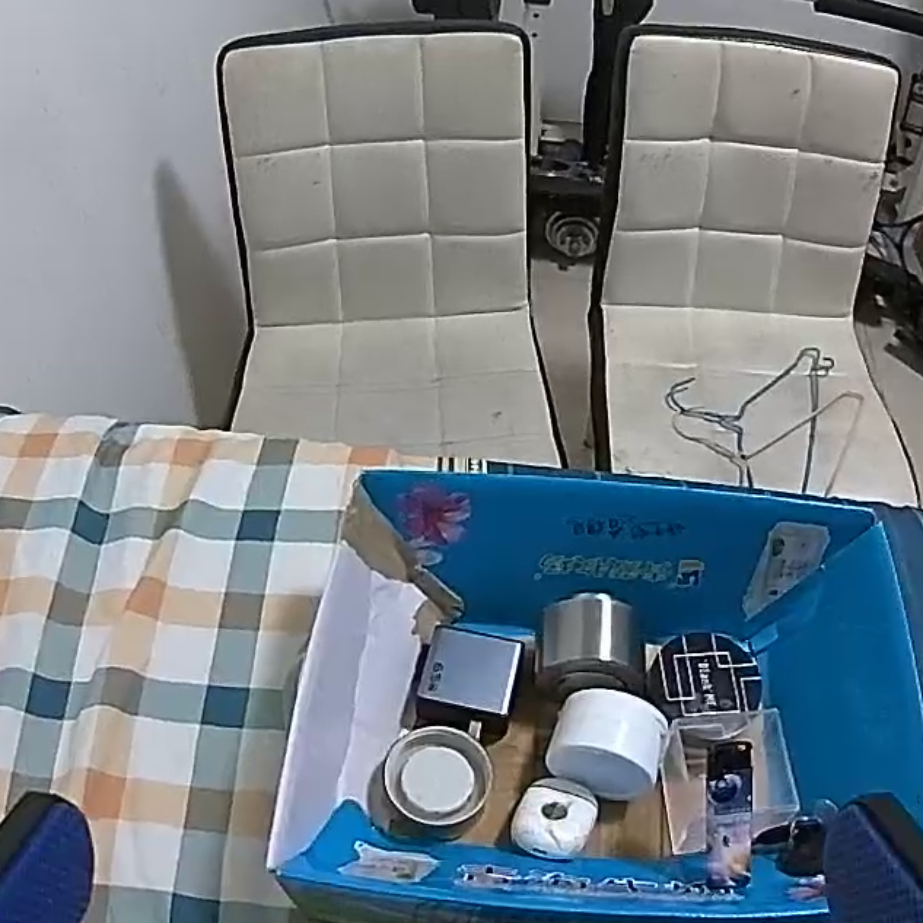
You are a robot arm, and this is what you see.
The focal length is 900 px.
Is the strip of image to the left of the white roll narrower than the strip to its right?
no
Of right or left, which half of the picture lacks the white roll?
left
